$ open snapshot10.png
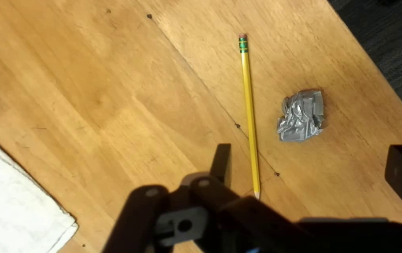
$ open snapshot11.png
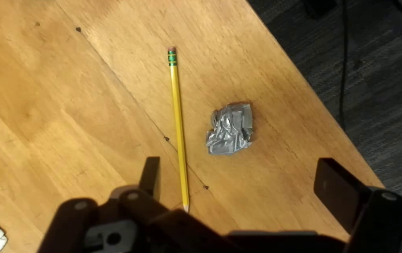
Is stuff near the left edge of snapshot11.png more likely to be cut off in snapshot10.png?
no
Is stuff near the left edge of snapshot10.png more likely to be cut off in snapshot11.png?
yes
